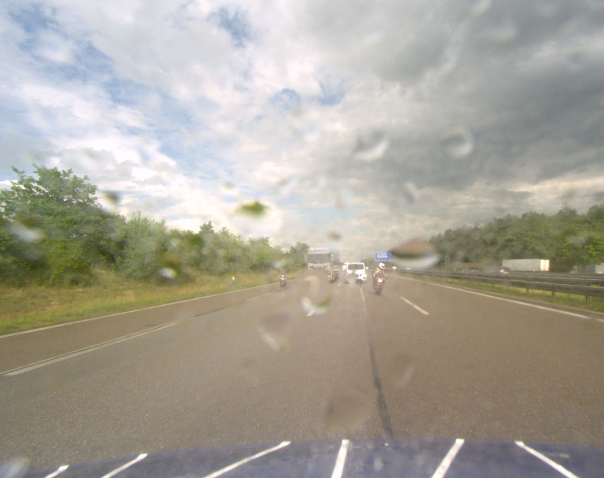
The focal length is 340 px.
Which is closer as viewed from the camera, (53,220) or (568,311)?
(568,311)

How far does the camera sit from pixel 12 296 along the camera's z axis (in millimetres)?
17825

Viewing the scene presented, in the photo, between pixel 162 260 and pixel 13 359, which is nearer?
pixel 13 359

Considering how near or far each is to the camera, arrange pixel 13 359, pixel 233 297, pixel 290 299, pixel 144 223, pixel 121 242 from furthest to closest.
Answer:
pixel 144 223, pixel 121 242, pixel 233 297, pixel 290 299, pixel 13 359

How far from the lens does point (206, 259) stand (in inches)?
1564

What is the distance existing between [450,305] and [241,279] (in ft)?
117

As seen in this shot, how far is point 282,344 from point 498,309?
8.12 meters

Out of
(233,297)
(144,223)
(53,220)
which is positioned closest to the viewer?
(233,297)

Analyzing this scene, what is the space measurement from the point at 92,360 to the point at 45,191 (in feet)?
71.0

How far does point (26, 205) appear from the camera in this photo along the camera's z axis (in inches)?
949

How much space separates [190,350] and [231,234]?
47.1m

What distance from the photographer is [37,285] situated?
64.7 ft

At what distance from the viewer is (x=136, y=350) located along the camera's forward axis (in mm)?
7691

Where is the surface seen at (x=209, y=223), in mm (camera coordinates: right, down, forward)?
(-11723, -1770, 47006)

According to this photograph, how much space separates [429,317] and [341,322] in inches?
109

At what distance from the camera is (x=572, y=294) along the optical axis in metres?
10.2

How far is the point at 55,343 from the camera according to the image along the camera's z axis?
8.94 metres

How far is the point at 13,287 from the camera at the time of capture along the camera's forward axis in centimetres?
1854

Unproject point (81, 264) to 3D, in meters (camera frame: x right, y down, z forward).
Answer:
(-12.99, 1.68, 22.26)

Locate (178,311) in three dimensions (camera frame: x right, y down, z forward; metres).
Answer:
(-5.06, 3.09, 14.83)

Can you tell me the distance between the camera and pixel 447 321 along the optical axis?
9.24 meters

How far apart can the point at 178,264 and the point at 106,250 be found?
5589mm
